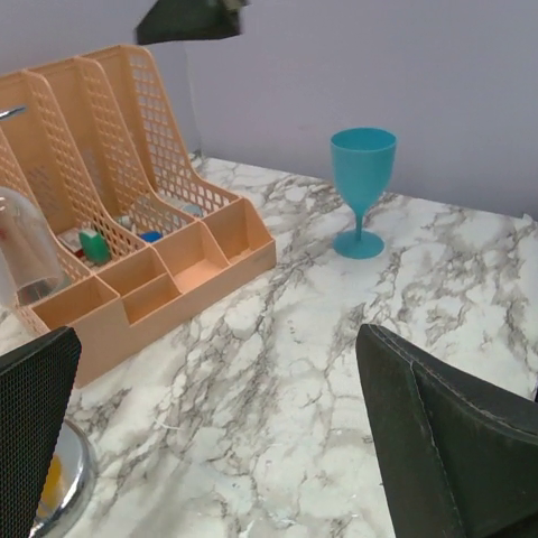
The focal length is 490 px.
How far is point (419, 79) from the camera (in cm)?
76.8
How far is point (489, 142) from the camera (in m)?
0.762
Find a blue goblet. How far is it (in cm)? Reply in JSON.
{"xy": [362, 145], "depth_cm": 65.6}
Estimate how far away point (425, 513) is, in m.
0.098
